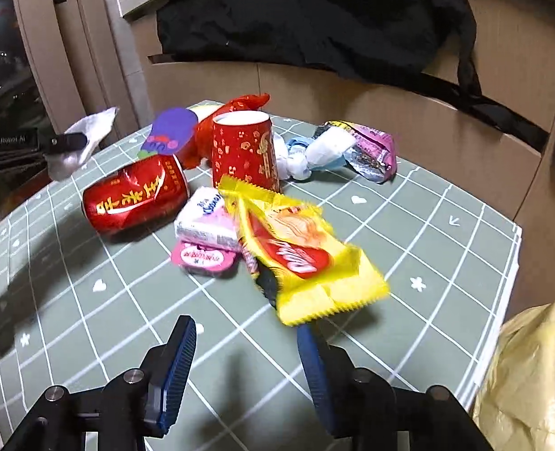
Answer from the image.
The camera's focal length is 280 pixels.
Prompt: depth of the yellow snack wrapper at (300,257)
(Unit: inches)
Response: 5.5 in

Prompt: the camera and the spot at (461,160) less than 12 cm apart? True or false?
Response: false

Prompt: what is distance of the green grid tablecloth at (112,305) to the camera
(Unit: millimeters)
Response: 190 mm

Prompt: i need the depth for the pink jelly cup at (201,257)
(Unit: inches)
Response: 8.0 in

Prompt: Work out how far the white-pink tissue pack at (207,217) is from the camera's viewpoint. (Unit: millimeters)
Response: 210 mm

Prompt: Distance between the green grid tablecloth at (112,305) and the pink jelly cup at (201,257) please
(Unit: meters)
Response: 0.087 m

